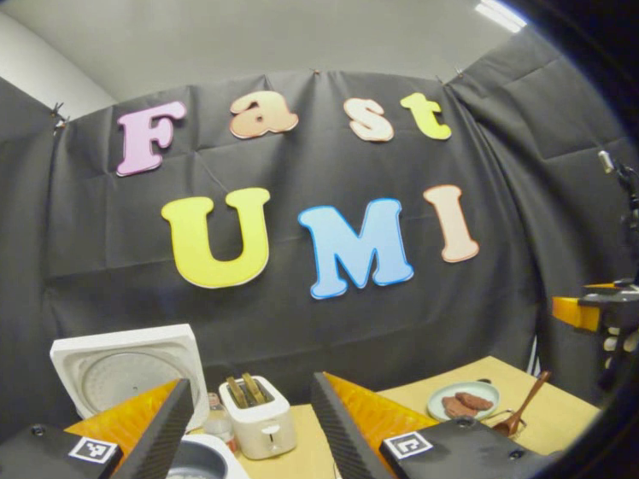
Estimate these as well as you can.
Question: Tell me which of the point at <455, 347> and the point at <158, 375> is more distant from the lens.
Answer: That's the point at <455, 347>.

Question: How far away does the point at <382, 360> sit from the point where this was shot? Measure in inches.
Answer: Around 34.4 inches.

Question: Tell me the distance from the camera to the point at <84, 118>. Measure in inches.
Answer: About 30.4 inches from the camera.

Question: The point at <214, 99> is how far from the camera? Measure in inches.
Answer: Somewhere near 36.3 inches.

